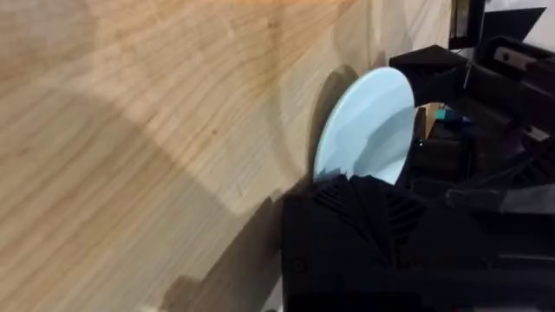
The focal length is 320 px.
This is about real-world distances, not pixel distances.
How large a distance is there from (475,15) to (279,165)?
1.21 metres

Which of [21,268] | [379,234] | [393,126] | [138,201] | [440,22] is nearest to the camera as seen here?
[21,268]

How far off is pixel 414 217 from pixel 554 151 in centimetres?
13.1

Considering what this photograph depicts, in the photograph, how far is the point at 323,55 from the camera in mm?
189

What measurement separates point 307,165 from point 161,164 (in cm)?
10.1

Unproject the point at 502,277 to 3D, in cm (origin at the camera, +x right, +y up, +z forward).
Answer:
(7.7, -4.0, 10.7)

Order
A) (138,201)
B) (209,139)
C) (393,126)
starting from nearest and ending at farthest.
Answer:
1. (138,201)
2. (209,139)
3. (393,126)

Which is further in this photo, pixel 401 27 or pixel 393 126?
pixel 401 27

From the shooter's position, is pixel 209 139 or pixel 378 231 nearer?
pixel 209 139

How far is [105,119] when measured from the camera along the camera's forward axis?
0.269 feet

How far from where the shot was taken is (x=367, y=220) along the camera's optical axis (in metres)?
0.15

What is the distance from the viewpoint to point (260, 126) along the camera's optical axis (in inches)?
5.60

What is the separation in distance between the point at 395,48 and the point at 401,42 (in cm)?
2.9

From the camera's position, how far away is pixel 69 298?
8.0 cm

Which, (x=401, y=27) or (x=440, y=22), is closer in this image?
(x=401, y=27)

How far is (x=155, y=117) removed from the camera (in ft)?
0.31

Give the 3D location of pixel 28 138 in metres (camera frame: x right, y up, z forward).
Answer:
(-0.053, 0.005, 0.068)

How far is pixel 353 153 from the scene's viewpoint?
0.657 ft

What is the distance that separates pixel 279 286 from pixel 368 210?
6.9 centimetres

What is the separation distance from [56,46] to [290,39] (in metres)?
0.11

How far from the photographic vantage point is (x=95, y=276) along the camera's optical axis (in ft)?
0.28

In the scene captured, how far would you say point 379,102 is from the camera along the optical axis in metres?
0.20

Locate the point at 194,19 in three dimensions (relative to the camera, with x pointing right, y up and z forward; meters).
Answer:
(-0.026, 0.045, 0.103)
